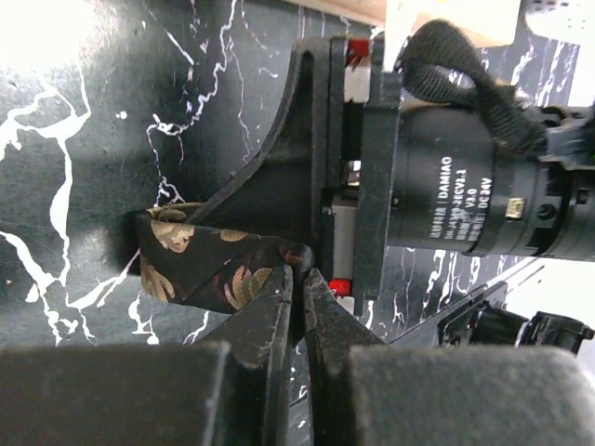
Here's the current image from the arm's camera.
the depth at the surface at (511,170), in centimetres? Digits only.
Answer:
12.8
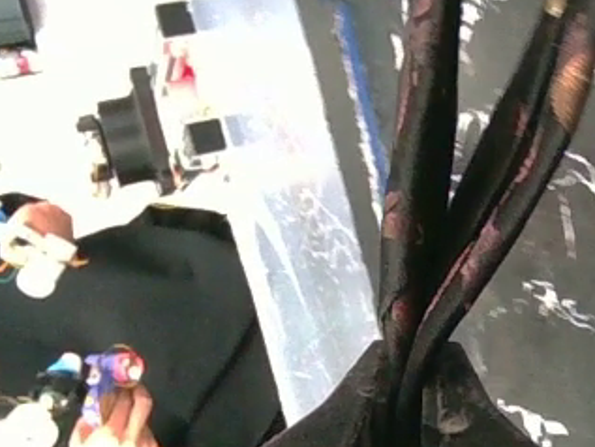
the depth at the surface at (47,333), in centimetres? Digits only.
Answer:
114.3
